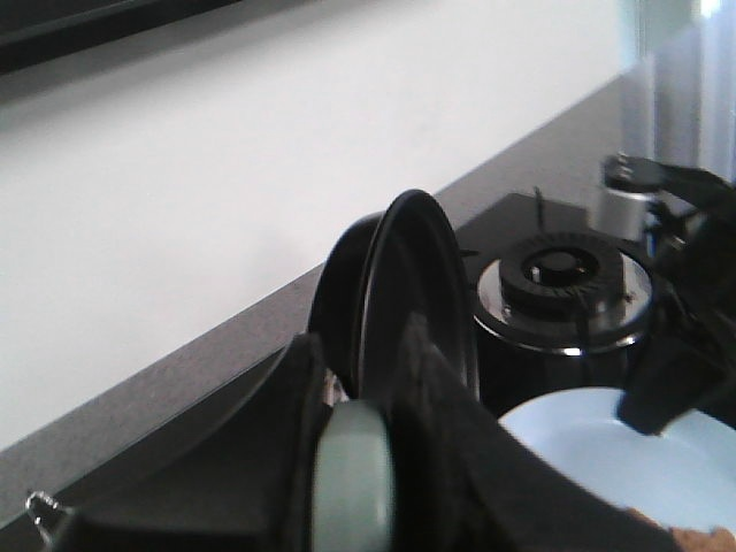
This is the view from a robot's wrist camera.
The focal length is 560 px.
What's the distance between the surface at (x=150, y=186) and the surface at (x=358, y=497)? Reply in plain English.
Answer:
roughly 0.508 m
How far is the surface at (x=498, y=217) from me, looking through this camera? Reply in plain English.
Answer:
Somewhere near 0.693 m.
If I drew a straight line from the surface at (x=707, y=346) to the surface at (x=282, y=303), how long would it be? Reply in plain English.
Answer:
Roughly 0.453 m in a straight line.
